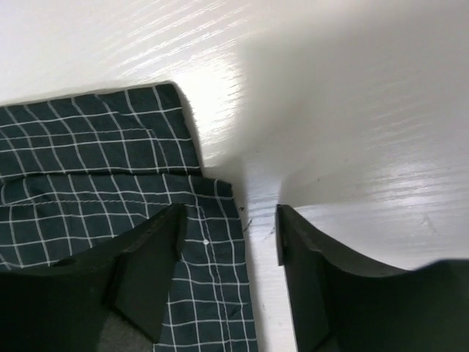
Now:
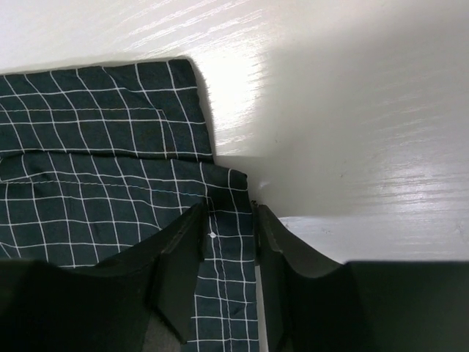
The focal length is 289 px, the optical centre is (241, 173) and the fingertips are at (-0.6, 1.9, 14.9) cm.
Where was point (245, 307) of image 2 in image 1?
[241, 308]
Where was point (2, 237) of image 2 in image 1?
[7, 257]
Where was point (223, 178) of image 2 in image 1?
[210, 188]
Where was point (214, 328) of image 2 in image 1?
[213, 330]
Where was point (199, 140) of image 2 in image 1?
[187, 154]
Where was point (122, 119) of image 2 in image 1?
[116, 140]
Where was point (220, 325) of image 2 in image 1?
[219, 328]
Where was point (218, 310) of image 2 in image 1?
[216, 313]
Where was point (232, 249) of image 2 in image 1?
[224, 254]
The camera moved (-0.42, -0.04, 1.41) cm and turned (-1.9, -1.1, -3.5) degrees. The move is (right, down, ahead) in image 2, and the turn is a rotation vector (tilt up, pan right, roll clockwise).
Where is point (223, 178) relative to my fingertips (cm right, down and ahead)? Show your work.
In image 1: (210, 188)
Lens distortion: small
Without the rotation = (210, 188) rotated by (1.9, 1.1, 3.5) degrees = (215, 177)
Disparity in x = 215 - 223 = -8 px, too small to triangulate
Depth by eye ~ 14.4 cm
Right of the camera = (x - centre x) * depth / focal length = (223 - 241) * 14.4 / 289 = -0.9 cm
Down from the camera = (y - centre y) * depth / focal length = (178 - 173) * 14.4 / 289 = 0.2 cm
Offset = (right, down, depth) - fingertips = (-0.9, 0.2, 14.4) - (-0.6, 1.9, 14.9) = (-0.3, -1.7, -0.5) cm
Would closing now pinch that exact spot? maybe
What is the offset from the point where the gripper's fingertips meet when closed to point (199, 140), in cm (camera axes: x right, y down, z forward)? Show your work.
In image 1: (187, 154)
Lens distortion: small
Without the rotation = (187, 154) rotated by (1.9, 1.1, 3.5) degrees = (194, 141)
Disparity in x = 194 - 199 = -5 px, too small to triangulate
Depth by eye ~ 14.0 cm
Right of the camera = (x - centre x) * depth / focal length = (199 - 241) * 14.0 / 289 = -2.0 cm
Down from the camera = (y - centre y) * depth / focal length = (140 - 173) * 14.0 / 289 = -1.6 cm
Offset = (right, down, depth) - fingertips = (-2.0, -1.6, 14.0) - (-0.6, 1.9, 14.9) = (-1.4, -3.5, -0.9) cm
Would closing now pinch that exact spot? no
